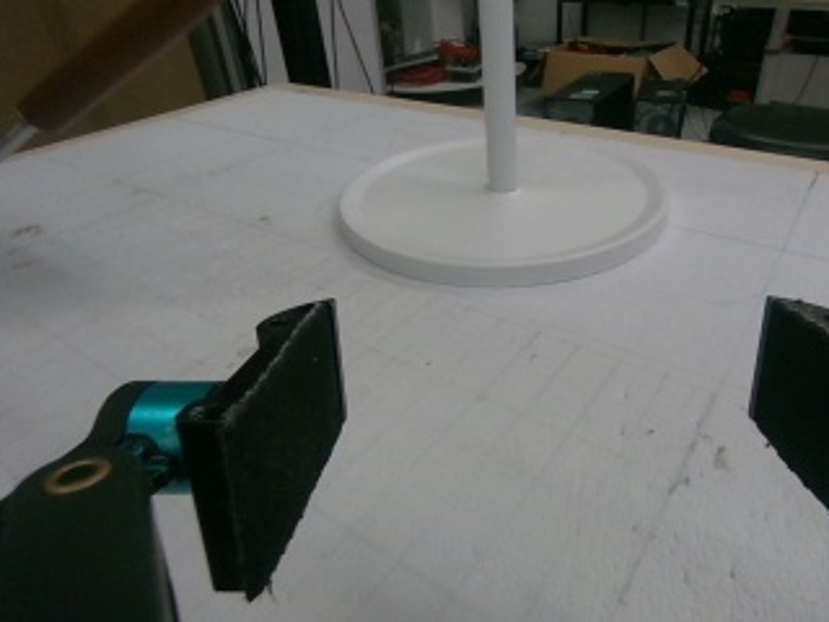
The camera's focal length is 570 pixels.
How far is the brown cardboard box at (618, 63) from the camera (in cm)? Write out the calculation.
Physical size ≈ 69.4 cm
Endpoints: (544, 68), (694, 59)
Size in pixels = sqrt((694 - 544)^2 + (68 - 59)^2) = 150 px
Depth = focal length * physical size / size in pixels = 570 * 69.4 / 150 = 263.7 cm
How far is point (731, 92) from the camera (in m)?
2.727
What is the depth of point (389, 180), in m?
0.384
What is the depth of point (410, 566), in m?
0.165
